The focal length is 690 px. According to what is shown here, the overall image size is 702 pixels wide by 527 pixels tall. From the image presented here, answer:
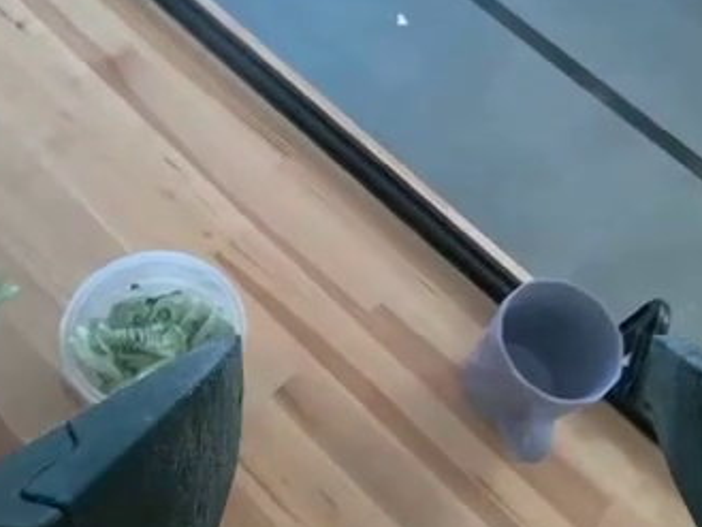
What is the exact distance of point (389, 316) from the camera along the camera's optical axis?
1.793ft

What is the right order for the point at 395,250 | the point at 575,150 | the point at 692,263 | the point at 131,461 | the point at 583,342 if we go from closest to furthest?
the point at 131,461, the point at 583,342, the point at 395,250, the point at 692,263, the point at 575,150

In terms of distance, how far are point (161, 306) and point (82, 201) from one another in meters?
0.17

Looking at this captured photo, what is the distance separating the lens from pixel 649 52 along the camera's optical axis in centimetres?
205.0

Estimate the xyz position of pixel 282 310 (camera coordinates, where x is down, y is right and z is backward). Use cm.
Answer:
(3.5, -5.1, -53.4)

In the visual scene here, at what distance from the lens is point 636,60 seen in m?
2.02

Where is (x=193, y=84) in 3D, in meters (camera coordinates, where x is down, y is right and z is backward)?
(-0.160, -0.140, -0.624)

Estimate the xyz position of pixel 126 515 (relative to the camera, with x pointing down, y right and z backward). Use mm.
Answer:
(25, -22, -71)

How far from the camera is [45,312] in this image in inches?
19.84

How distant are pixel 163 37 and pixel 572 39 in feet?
5.49

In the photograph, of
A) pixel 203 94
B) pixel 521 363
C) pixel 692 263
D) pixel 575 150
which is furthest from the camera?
pixel 575 150

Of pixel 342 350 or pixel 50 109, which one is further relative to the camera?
pixel 50 109

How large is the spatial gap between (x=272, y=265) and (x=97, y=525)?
48.7 centimetres

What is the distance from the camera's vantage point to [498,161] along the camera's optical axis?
174.0 cm

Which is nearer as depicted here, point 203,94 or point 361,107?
point 203,94

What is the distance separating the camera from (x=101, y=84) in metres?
0.61

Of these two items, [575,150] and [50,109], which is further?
[575,150]

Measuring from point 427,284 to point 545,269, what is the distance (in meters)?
1.10

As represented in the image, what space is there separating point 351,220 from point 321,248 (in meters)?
0.04

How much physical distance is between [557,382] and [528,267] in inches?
44.48

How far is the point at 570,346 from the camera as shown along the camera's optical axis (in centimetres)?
48.6

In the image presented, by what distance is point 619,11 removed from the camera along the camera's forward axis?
2116 mm

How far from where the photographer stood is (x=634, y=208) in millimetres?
1741
